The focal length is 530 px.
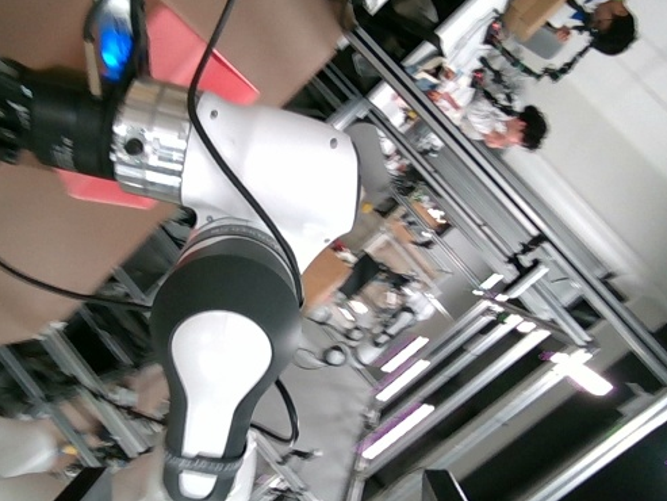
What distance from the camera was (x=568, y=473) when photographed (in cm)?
120.1

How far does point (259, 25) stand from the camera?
1.049 metres

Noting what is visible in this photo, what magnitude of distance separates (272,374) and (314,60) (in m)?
1.123

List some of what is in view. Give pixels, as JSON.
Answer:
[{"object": "bin", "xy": [190, 71]}]

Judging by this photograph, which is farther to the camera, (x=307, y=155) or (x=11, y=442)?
(x=11, y=442)

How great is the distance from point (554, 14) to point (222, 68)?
6.258 ft

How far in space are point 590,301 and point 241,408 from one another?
3.525 ft

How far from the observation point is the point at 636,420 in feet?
3.872

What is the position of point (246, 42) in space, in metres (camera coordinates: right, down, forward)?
(-0.175, -0.416, 1.063)

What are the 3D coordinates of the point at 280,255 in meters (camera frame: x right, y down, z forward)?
(-0.040, 0.004, 0.391)

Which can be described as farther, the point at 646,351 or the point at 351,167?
the point at 646,351

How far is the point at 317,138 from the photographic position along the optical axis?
398mm

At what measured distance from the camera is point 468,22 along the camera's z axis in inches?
80.31

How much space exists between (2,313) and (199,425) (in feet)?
3.481

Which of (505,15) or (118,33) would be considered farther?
(505,15)

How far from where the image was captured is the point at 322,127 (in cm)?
40.9

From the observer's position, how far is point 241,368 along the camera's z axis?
0.340 m

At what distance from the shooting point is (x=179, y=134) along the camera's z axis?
38.4cm
